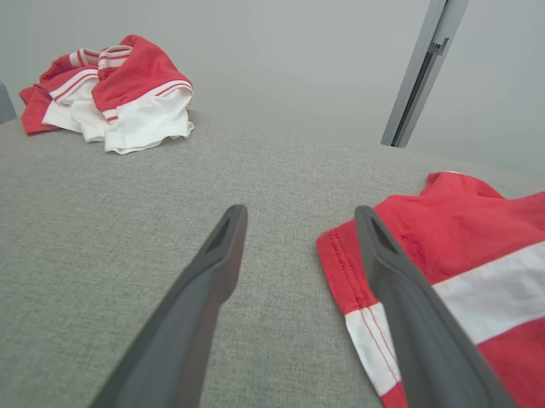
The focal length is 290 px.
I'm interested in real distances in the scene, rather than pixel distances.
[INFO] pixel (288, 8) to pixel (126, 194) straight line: 21 in
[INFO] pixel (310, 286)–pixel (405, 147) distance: 25 in
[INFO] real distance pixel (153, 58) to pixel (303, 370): 16 in
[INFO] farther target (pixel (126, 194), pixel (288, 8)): pixel (288, 8)
